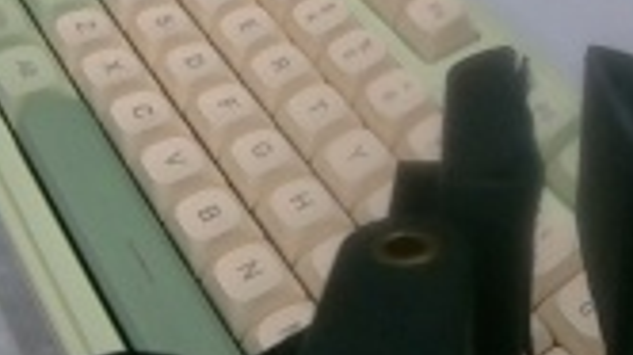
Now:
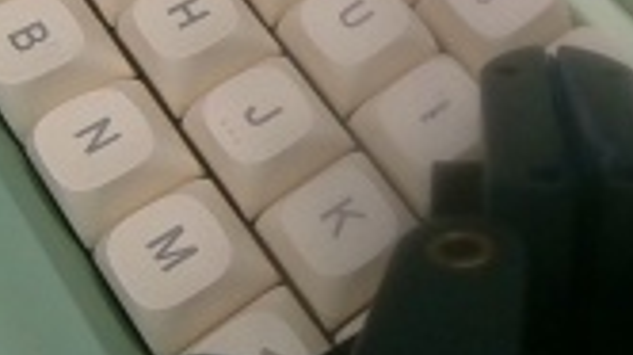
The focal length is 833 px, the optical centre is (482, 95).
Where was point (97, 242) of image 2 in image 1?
[246, 334]
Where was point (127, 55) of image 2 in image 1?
[262, 228]
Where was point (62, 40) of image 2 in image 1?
[228, 215]
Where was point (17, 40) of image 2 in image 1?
[203, 215]
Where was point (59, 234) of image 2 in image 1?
[222, 332]
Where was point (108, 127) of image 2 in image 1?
[256, 265]
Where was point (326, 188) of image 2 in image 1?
hidden
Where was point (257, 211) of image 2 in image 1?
hidden
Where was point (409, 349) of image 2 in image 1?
on the gripper
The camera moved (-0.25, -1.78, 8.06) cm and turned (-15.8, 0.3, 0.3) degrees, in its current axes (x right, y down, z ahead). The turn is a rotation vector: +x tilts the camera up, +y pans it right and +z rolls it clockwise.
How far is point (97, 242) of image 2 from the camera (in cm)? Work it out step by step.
In image 1: (246, 334)
Lens distortion: small
Without the rotation = (246, 334) rotated by (15.8, -0.3, -0.3) degrees = (251, 99)
Shift in x = 251 − 97 = 154 px
Pixels from centre = 251 − 482 = -231 px
Depth = (focal length × move right − pixels from centre × move ahead) / shift = (833 × (-0.25) − (-231) × 8.06) / 154 = (-208.25 − (-1861.86)) / 154 = 1653.61 / 154 = 10.7 cm
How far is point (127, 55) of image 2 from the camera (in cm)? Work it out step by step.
In image 1: (262, 228)
Lens distortion: small
Without the rotation = (262, 228) rotated by (15.8, -0.3, -0.3) degrees = (259, -2)
Shift in x = 259 − 127 = 132 px
Pixels from centre = 259 − 482 = -223 px
Depth = (focal length × move right − pixels from centre × move ahead) / shift = (833 × (-0.25) − (-223) × 8.06) / 132 = (-208.25 − (-1797.38)) / 132 = 1589.13 / 132 = 12.0 cm
